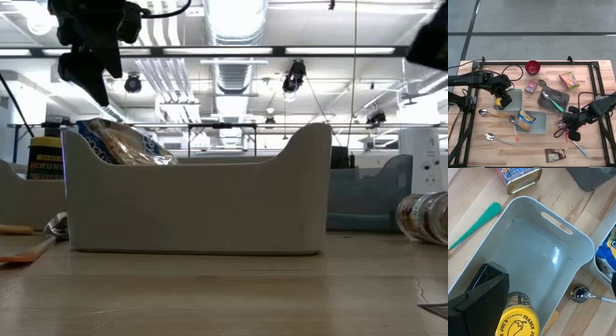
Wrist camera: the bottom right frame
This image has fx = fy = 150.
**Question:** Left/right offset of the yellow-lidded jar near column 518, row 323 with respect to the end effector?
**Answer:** Approximately 4.2 cm to the left.

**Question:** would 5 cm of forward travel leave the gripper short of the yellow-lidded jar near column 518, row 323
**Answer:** no

